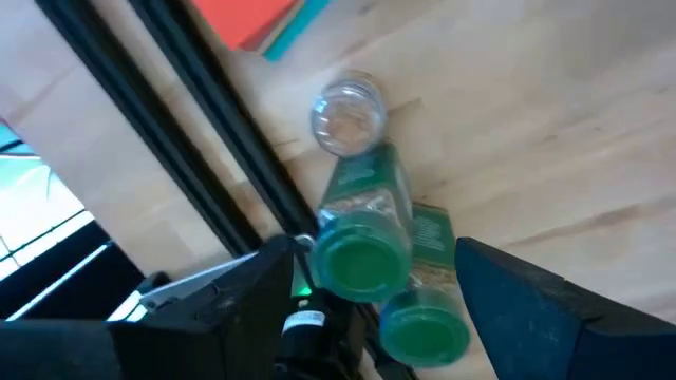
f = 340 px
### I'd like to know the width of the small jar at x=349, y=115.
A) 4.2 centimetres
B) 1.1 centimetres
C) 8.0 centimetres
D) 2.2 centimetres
A

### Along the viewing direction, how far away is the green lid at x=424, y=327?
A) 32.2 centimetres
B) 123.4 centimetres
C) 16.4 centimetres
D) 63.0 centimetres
C

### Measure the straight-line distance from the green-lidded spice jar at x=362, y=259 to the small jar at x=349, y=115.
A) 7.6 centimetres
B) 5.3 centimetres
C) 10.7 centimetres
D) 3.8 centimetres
A

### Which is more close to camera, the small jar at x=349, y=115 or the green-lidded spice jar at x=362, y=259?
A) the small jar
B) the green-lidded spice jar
B

